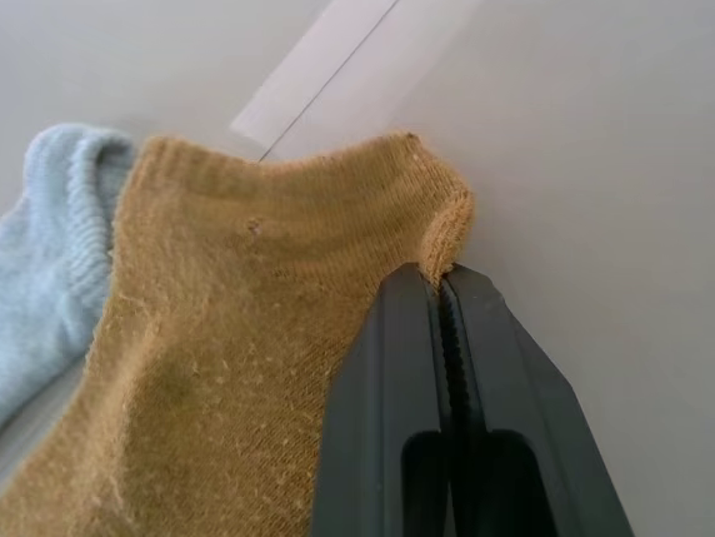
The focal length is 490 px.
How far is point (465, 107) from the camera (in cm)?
12.5
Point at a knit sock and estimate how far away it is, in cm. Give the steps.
Pixel: (48, 252)
Endpoints: (19, 406), (72, 125)
Size in pixels = √((72 − 19)² + (406 − 125)²) = 286 px
Real size ≈ 8.7 cm
Depth = focal length × real size ÷ size in pixels = 490 × 8.7 ÷ 286 = 14.9 cm
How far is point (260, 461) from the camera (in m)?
0.085
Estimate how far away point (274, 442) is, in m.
0.086
